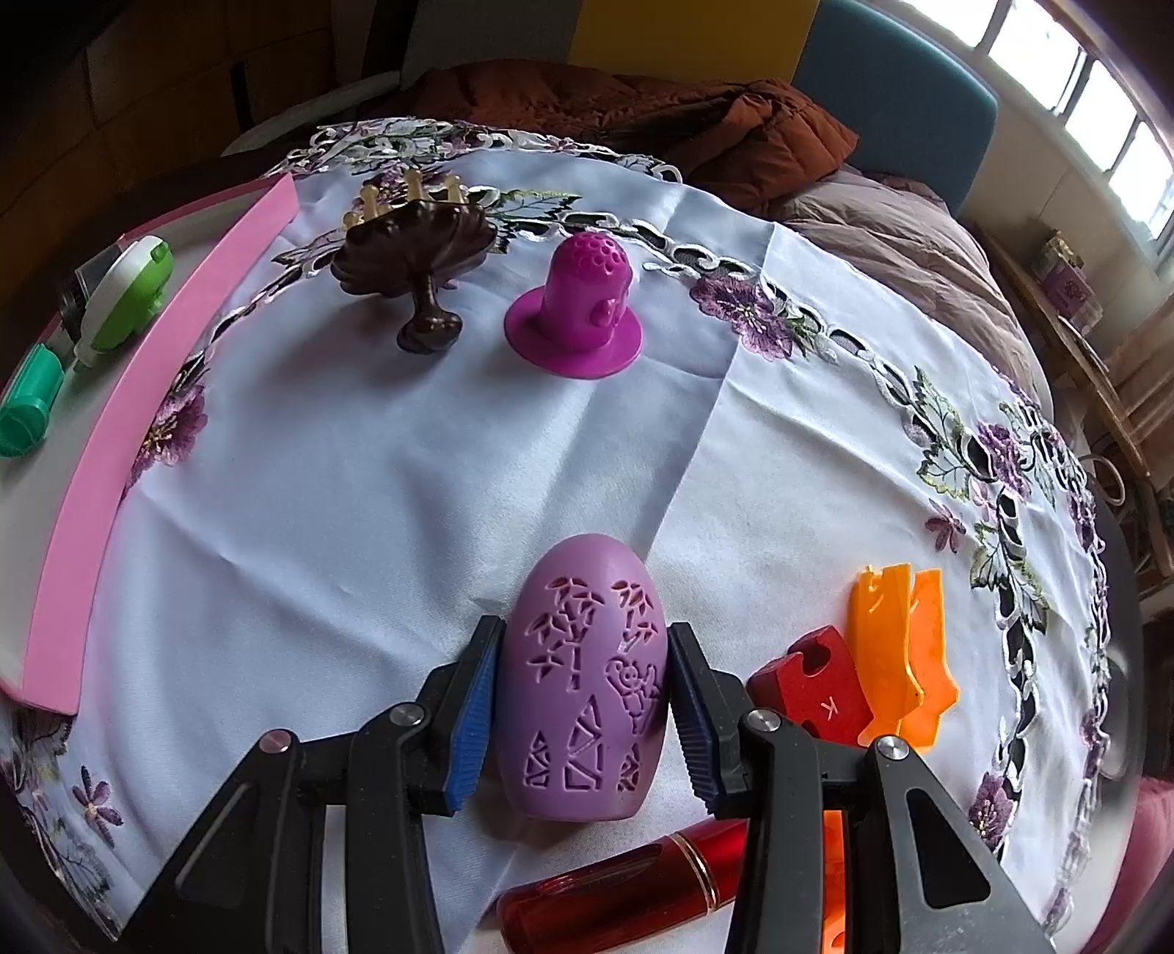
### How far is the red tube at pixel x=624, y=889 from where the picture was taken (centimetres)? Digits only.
7.8

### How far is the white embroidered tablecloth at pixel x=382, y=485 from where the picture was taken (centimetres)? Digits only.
13.3

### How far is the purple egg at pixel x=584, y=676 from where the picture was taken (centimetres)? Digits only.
9.5

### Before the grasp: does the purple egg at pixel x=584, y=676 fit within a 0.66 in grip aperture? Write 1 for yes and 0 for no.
0

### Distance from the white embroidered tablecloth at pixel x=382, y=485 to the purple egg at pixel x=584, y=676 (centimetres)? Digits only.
8.7

